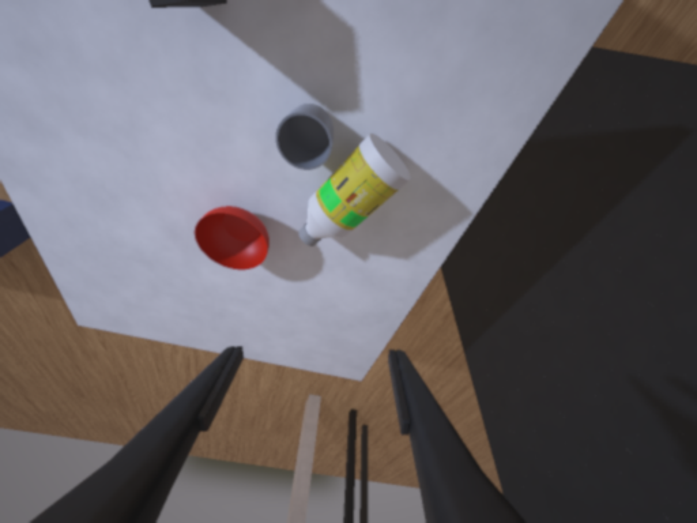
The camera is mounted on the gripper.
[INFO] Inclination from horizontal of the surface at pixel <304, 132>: 0 deg
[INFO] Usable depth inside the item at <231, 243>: 0.041 m
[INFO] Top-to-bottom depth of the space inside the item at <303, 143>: 0.046 m
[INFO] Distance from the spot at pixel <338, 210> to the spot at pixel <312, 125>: 0.100 m
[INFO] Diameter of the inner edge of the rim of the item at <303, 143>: 0.053 m
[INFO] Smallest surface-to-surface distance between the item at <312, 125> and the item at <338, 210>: 0.018 m
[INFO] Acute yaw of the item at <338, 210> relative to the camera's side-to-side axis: 48 deg
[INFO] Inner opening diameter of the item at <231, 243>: 0.096 m
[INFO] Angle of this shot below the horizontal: 49 deg
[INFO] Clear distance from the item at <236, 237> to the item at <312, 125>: 0.100 m
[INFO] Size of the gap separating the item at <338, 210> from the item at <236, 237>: 0.044 m
